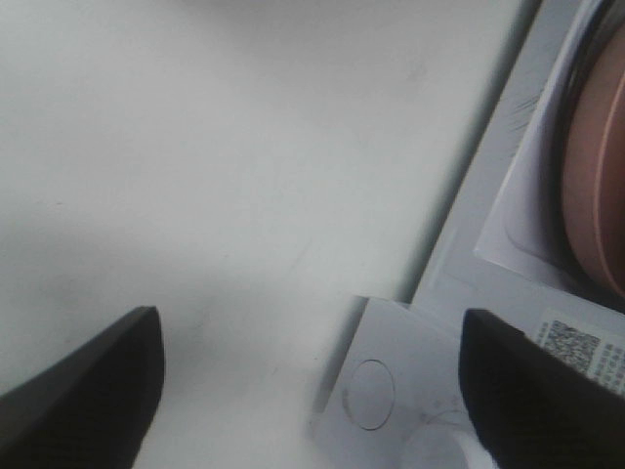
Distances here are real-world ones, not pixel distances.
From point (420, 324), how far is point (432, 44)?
165 millimetres

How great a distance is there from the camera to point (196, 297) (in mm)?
250

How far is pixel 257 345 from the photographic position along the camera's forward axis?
0.906ft

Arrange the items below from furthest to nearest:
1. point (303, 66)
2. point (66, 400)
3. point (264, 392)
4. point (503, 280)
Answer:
1. point (264, 392)
2. point (303, 66)
3. point (503, 280)
4. point (66, 400)

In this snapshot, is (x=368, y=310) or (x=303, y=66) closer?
(x=303, y=66)

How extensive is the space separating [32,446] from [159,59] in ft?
0.611

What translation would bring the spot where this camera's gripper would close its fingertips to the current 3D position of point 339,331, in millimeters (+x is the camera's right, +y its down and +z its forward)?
(16, 42, 185)

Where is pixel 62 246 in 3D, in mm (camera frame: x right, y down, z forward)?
(-108, 14, 213)

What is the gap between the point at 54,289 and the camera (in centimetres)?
21.5

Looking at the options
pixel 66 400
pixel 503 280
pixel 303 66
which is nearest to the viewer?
pixel 66 400

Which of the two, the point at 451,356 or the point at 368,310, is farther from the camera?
the point at 368,310

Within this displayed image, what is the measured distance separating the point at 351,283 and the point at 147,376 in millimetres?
203

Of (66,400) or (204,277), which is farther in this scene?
(204,277)

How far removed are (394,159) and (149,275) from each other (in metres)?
0.156

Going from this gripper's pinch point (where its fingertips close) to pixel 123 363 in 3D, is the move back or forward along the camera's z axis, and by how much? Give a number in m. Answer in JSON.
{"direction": "back", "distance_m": 0.025}

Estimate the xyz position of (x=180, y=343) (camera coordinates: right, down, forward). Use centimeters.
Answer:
(-6.8, 6.6, 25.1)

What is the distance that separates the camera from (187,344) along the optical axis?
0.253 m

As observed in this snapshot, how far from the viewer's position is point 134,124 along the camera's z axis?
0.715 ft

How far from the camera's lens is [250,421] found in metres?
0.284

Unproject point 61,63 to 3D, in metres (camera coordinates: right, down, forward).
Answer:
(-0.102, -0.061, 0.200)

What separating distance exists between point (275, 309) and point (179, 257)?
67 millimetres

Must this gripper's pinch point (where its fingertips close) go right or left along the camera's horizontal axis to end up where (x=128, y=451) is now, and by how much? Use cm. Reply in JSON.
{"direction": "left", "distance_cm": 3.8}

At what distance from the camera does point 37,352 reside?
21.6 cm

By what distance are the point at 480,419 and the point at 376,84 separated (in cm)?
20.9

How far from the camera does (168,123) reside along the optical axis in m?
0.225

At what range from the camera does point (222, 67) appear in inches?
9.19

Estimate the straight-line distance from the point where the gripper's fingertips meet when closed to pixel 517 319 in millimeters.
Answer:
130
